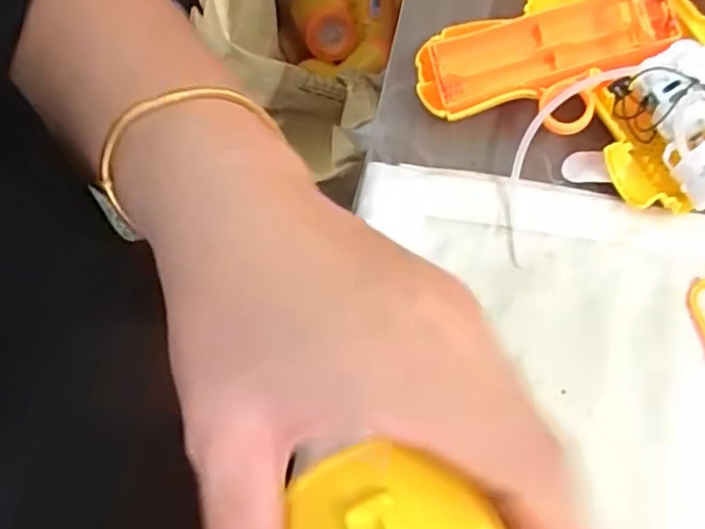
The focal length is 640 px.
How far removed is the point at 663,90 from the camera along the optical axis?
0.875 ft

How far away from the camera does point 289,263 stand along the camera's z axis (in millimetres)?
160

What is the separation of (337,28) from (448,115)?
46.5 cm

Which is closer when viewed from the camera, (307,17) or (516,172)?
(516,172)

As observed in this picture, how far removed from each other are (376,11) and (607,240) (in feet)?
1.823

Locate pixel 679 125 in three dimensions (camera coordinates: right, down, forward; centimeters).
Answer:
(13.8, -5.9, 25.8)

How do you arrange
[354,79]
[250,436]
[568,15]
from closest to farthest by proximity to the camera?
[250,436] < [568,15] < [354,79]

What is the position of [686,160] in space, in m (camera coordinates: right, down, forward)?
(0.139, -0.044, 0.254)

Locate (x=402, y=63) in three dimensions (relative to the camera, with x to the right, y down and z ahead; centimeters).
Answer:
(2.6, -10.0, 32.9)

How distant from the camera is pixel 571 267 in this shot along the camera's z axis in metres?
0.279

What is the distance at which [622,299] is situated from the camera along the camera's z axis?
0.889 ft

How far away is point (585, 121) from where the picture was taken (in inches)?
11.17

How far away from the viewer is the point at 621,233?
282mm

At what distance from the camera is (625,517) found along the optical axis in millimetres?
240

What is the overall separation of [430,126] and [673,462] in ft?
0.625

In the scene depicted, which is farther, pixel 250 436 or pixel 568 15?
pixel 568 15

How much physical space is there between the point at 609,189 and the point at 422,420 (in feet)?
0.659

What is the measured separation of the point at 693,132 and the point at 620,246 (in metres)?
0.057

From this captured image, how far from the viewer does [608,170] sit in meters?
0.284

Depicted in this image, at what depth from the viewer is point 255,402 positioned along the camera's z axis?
149 mm

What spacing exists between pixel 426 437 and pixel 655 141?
224 millimetres

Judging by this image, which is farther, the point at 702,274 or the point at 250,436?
the point at 702,274

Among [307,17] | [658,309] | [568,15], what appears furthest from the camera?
[307,17]
